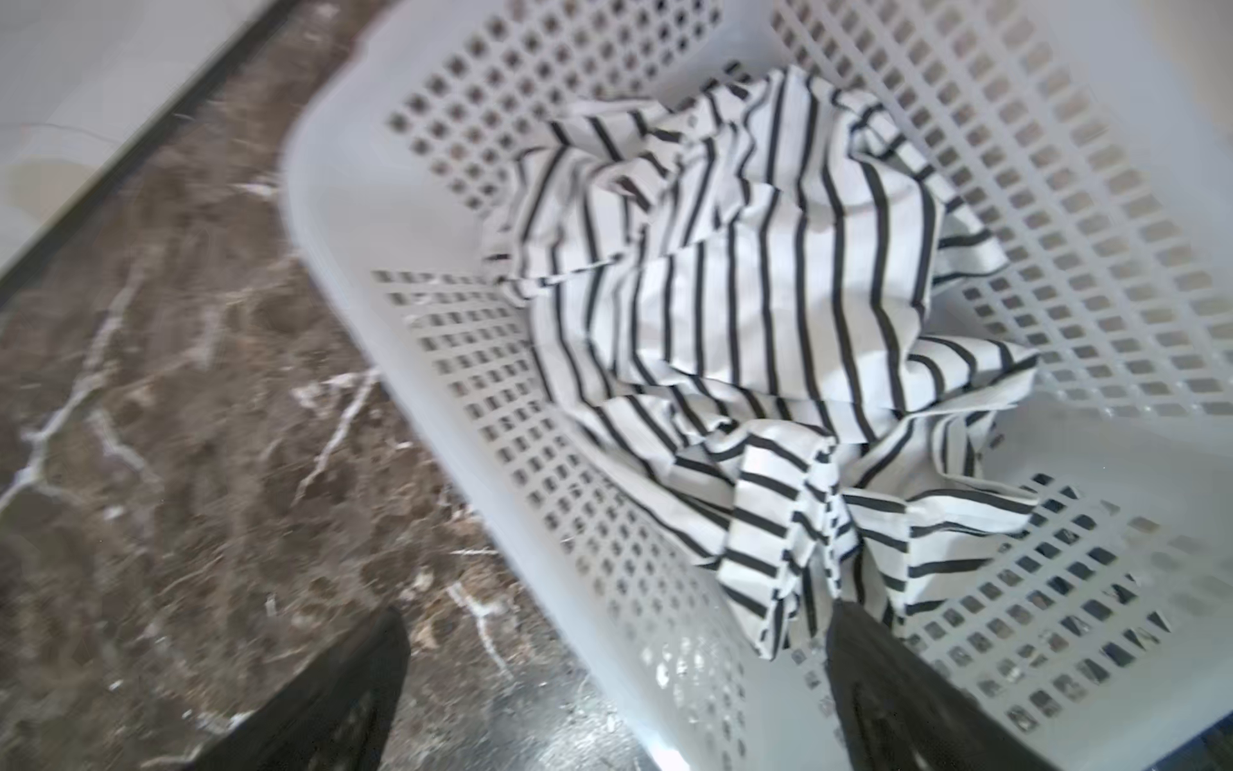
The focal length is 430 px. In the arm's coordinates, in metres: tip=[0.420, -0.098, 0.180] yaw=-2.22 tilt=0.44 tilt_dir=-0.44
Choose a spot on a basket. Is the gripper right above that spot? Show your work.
Basket: at (465, 374)
Spot straight below the gripper: (641, 484)
Offset right in the image ≈ -0.071 m
Offset up in the image ≈ 0.050 m
Image right, in the arm's axes = (cos(yaw), sin(yaw)) = (cos(-2.22), sin(-2.22)) = (-0.605, -0.797)
Image up, in the arm's axes = (-sin(yaw), cos(yaw)) = (0.797, -0.605)
Move = offset right × image right + offset up × image up = -0.071 × (-0.605, -0.797) + 0.050 × (0.797, -0.605) = (0.083, 0.026) m
Goal = tip + move = (0.420, -0.098) + (0.083, 0.026) = (0.503, -0.072) m
Length of the move = √(0.083² + 0.026²) = 0.087 m
Lined up (within 0.02 m)? 0.087 ≥ 0.02, so no
